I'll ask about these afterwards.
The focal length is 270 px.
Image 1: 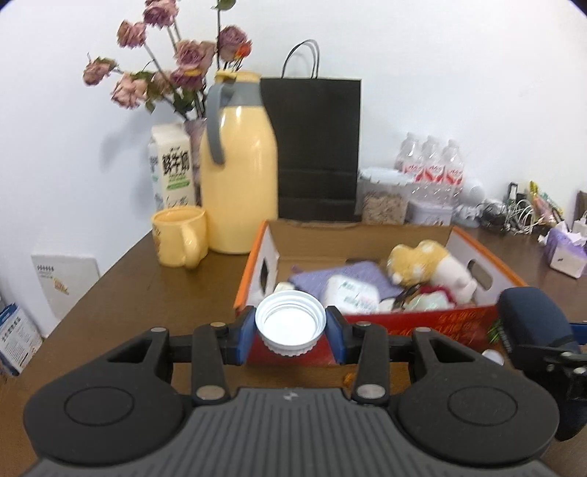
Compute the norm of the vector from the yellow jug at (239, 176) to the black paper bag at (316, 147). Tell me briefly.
Close to 20cm.
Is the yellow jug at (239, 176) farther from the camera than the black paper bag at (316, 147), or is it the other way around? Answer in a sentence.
That would be the black paper bag.
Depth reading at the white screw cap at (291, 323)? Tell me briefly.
Estimated at 13cm.
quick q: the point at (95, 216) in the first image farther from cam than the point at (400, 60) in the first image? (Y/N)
Y
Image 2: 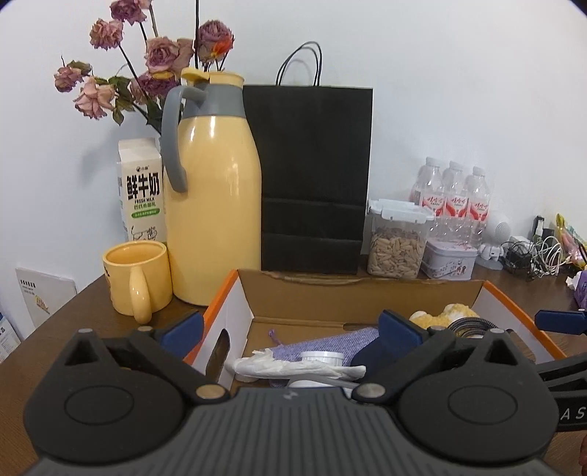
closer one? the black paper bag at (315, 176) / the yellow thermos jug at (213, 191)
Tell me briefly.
The yellow thermos jug.
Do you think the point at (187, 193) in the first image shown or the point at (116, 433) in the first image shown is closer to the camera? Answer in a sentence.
The point at (116, 433) in the first image shown is closer to the camera.
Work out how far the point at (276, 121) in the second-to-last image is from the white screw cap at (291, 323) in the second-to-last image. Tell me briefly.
Best guess: 50cm.
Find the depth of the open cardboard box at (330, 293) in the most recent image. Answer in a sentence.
I'd estimate 31cm.
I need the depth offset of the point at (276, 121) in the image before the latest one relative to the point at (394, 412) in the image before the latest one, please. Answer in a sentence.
The point at (276, 121) in the image before the latest one sits 48cm further back.
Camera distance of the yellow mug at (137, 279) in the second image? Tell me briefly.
Roughly 28cm from the viewpoint.
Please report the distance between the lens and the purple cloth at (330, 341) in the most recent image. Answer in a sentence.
I'd estimate 29cm.
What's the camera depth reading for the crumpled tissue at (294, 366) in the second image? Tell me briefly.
Roughly 17cm.
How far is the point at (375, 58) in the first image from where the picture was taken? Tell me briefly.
Estimated at 55cm.
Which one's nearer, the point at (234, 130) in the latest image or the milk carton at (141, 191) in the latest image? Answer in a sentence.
The point at (234, 130) in the latest image is closer to the camera.
